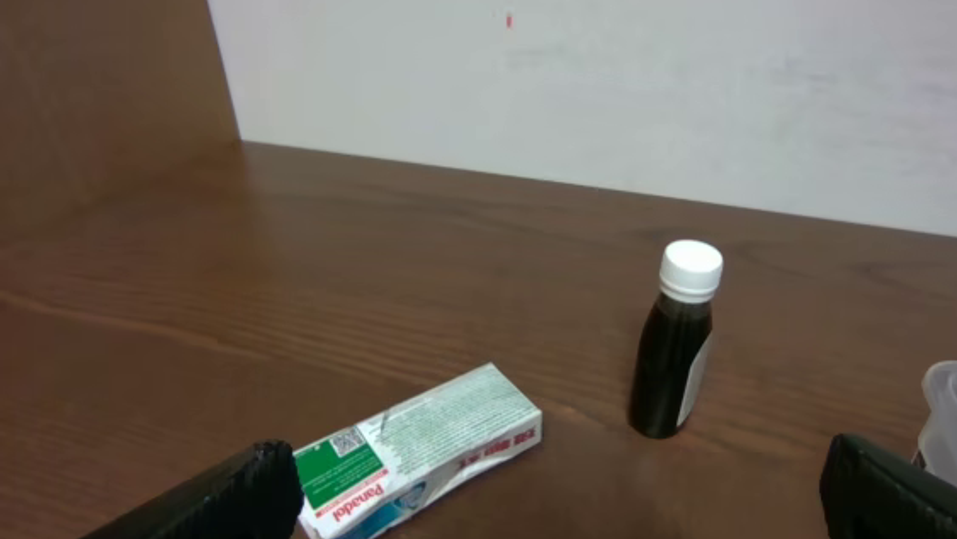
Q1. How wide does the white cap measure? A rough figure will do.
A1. It measures about 3 centimeters.

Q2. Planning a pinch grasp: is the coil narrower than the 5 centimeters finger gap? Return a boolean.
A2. I'd need a view that shows the coil, and this one doesn't.

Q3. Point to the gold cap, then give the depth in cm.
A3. There isn't a gold cap in this view.

